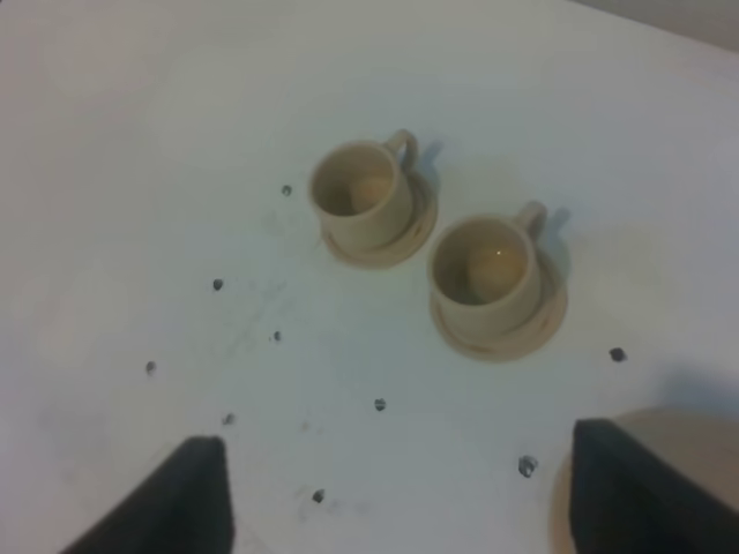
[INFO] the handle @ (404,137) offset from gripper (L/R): right: 0.018 metres
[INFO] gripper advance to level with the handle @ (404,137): 0.314 metres
